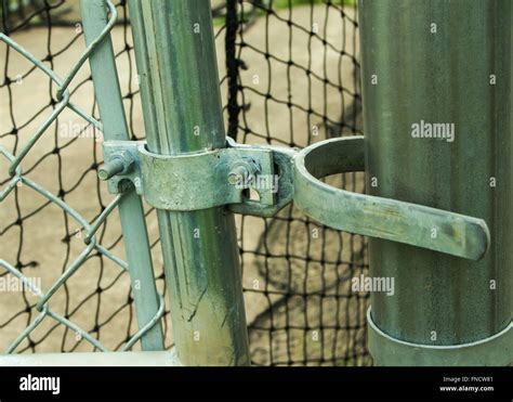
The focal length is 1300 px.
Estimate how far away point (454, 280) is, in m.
0.553
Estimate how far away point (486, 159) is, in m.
0.540
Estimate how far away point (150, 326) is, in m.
0.646
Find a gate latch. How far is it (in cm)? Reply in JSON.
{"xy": [287, 187], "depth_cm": 58.9}
